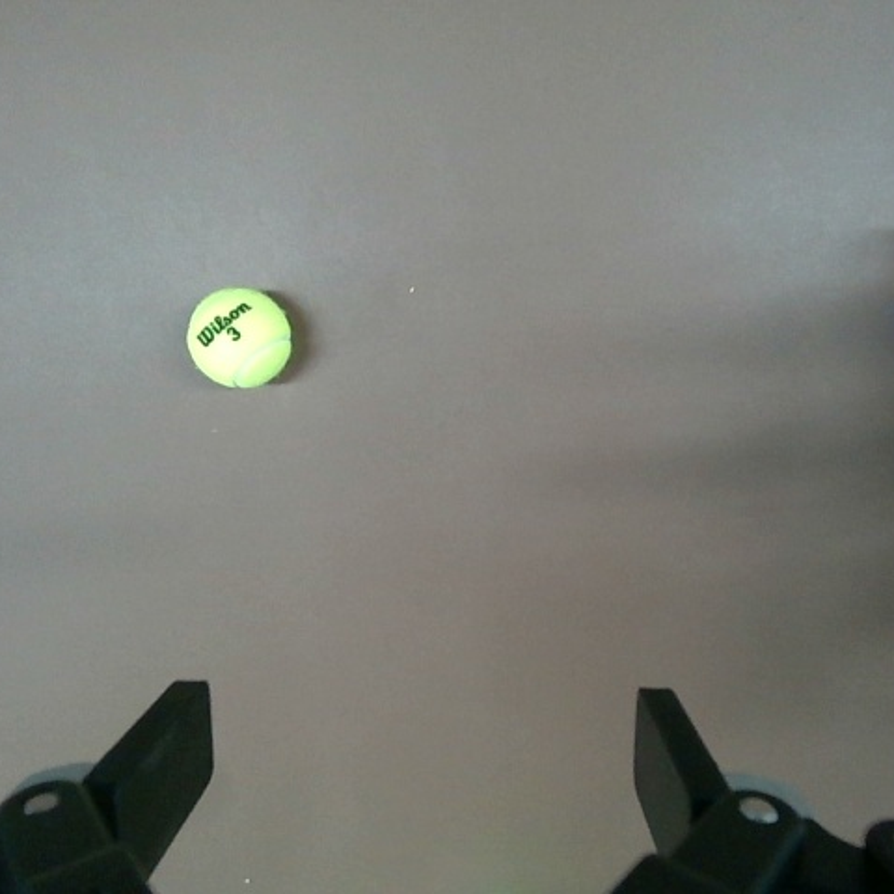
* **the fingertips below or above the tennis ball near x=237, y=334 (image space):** below
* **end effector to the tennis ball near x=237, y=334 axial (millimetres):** 321
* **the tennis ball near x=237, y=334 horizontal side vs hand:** left
